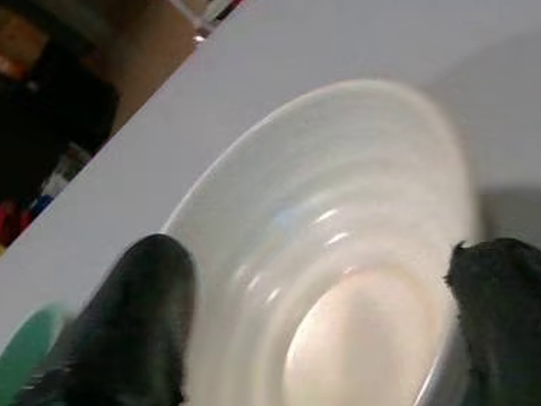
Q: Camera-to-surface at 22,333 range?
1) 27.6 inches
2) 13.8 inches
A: 2
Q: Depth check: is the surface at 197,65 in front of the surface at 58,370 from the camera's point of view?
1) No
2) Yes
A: 1
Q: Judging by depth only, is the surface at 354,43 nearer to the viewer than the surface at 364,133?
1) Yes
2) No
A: 2
